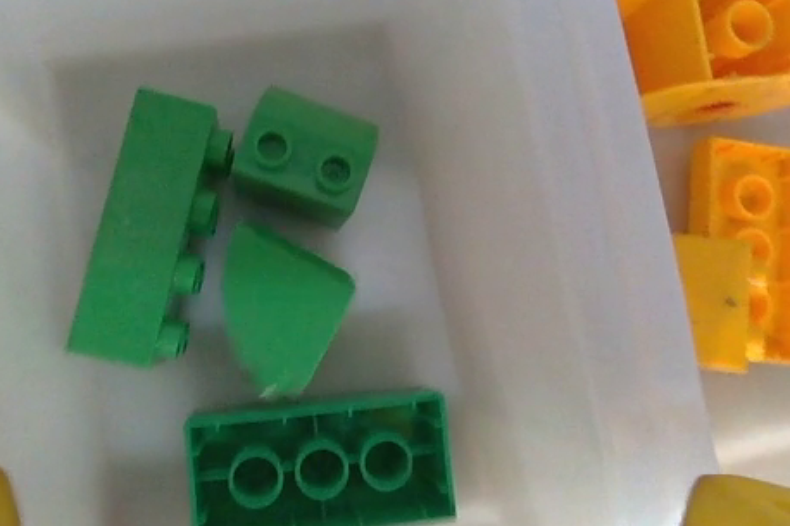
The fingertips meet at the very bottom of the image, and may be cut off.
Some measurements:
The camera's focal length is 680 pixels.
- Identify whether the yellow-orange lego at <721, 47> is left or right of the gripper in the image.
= right
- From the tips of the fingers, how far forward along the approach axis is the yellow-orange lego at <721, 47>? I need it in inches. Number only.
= 4
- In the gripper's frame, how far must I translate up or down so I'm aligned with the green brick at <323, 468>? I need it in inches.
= 2 down
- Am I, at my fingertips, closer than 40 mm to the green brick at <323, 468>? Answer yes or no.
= No.
